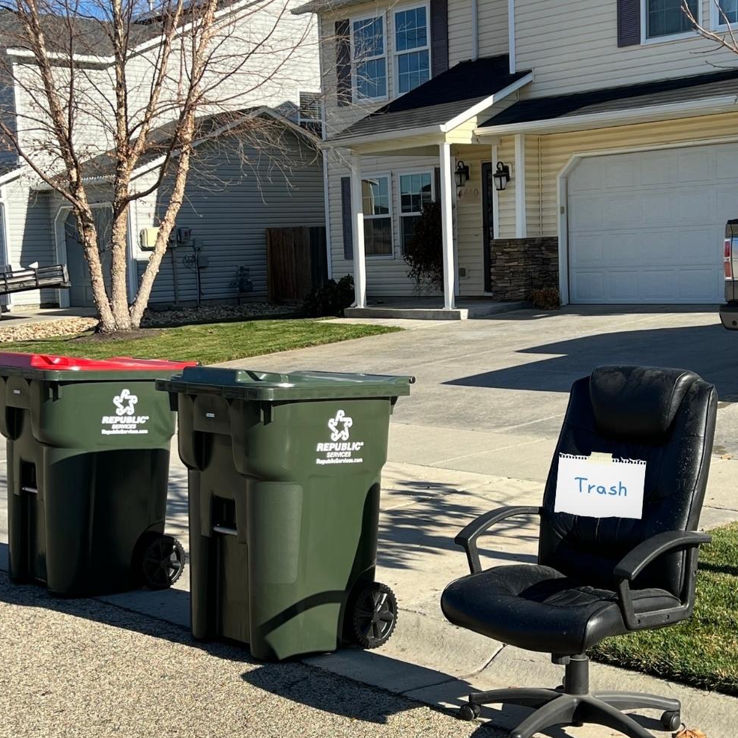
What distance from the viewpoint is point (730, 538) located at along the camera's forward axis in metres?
6.29

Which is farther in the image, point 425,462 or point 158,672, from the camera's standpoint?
point 425,462

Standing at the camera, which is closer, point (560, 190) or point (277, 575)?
point (277, 575)

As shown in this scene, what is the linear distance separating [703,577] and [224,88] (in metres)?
23.0

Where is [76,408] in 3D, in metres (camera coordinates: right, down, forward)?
(-1.61, 0.22, 6.19)

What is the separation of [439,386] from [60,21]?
10823 millimetres

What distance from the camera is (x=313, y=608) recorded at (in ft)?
17.2

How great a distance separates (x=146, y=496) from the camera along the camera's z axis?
6438 mm

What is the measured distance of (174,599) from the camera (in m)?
6.32

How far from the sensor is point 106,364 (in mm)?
6353

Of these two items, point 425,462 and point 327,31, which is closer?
point 425,462

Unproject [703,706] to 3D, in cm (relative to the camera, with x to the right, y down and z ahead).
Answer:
(130, 131, 440)

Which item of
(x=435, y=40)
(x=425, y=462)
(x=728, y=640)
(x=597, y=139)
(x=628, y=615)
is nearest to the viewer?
(x=628, y=615)

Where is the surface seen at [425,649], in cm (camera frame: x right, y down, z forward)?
(27, 134, 539)

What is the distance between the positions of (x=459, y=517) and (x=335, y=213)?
701 inches

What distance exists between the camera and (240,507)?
521 centimetres

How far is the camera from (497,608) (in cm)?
418

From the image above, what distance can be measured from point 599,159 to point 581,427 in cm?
1455

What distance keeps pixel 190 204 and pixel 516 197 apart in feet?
33.4

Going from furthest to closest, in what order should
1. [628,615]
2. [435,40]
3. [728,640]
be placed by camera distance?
1. [435,40]
2. [728,640]
3. [628,615]

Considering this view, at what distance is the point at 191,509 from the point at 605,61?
15.0 meters

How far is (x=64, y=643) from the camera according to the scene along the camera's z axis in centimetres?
562

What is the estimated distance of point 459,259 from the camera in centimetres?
2196
